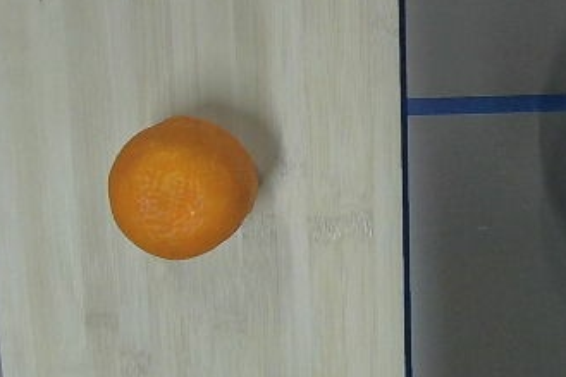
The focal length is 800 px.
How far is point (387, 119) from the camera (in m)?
0.453
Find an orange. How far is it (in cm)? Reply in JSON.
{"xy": [183, 176], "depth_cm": 39.5}
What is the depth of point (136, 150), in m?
0.400
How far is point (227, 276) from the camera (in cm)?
46.8
